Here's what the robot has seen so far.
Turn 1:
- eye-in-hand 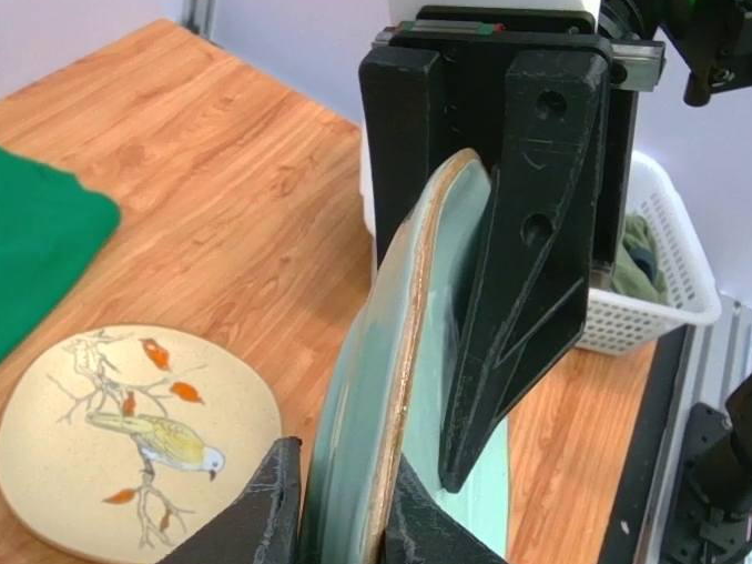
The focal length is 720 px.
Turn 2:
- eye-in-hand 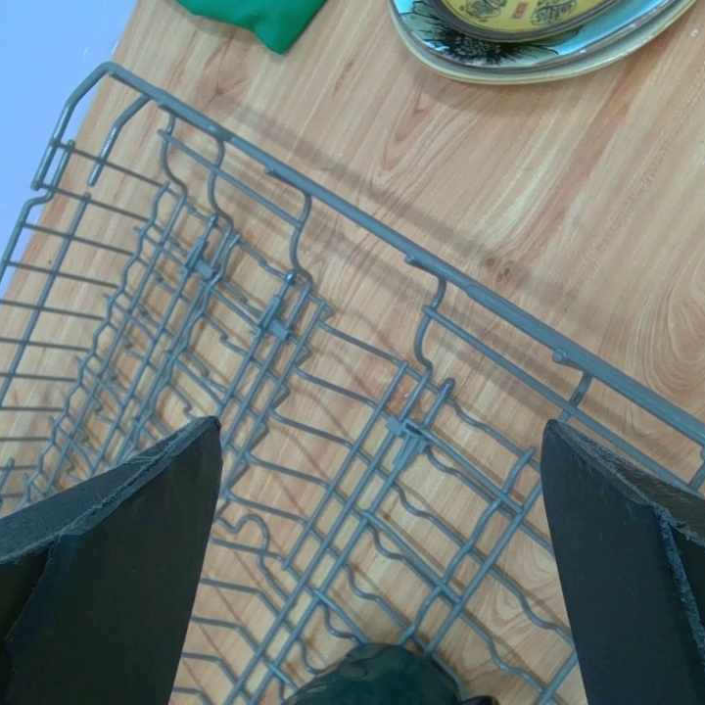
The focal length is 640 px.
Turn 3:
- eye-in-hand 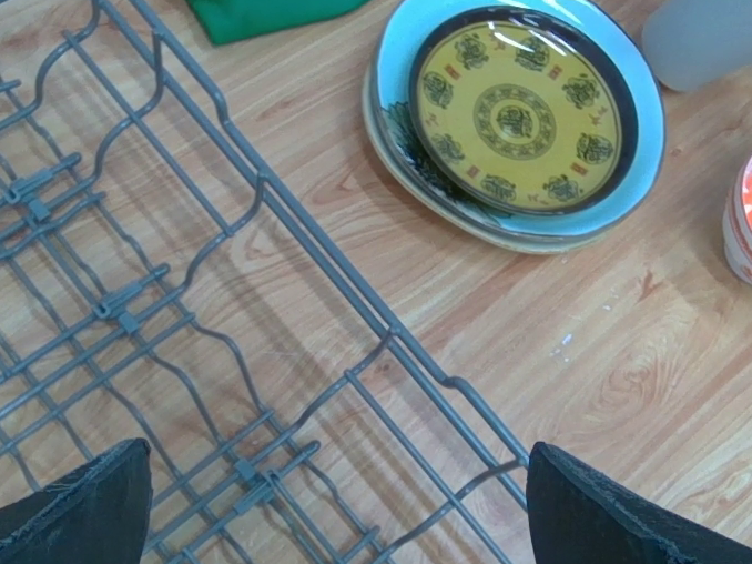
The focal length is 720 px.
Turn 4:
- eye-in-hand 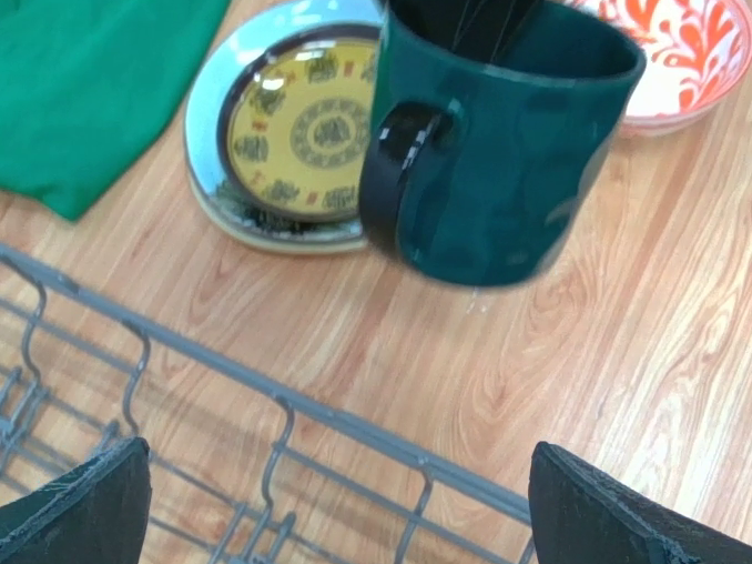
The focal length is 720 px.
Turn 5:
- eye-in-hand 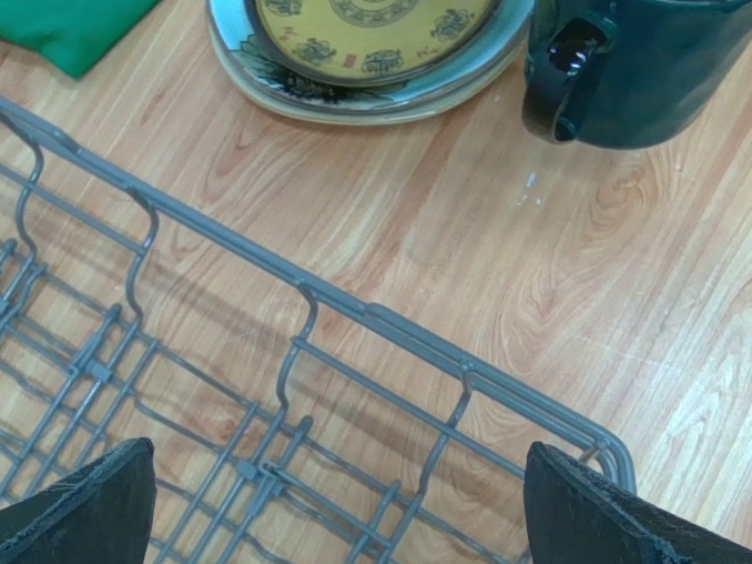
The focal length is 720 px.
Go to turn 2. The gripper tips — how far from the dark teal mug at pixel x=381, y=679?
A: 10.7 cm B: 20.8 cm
B: 20.8 cm
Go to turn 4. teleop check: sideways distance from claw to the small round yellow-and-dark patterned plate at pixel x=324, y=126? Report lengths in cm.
left 1.5 cm
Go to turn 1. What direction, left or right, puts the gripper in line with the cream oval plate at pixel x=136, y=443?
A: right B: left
B: left
